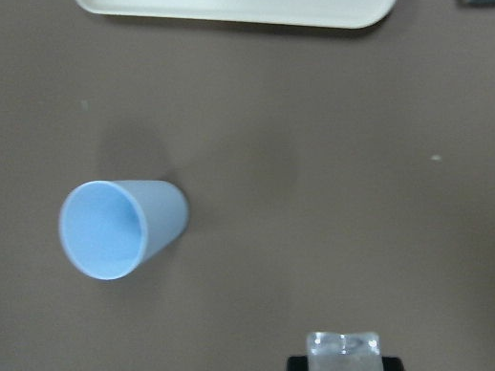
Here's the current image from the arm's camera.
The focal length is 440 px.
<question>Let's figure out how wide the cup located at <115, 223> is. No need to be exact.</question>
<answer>10 cm</answer>
